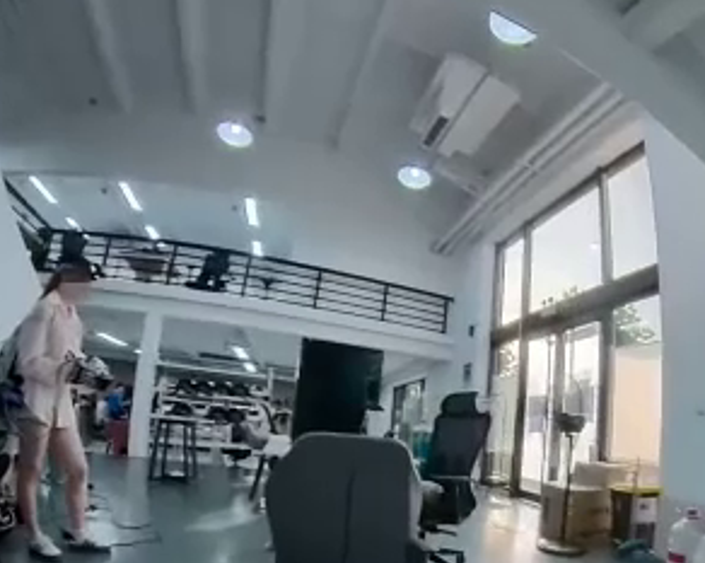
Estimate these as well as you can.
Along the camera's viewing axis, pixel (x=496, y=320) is 599 centimetres out.
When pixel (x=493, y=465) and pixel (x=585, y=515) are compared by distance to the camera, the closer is pixel (x=585, y=515).
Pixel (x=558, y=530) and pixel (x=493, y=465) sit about 276 centimetres from each other.
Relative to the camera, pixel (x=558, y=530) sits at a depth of 212 centimetres.
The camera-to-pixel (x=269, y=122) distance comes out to 661 centimetres.
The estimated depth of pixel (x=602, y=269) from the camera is 385 centimetres.
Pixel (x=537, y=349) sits 465 centimetres from the camera.
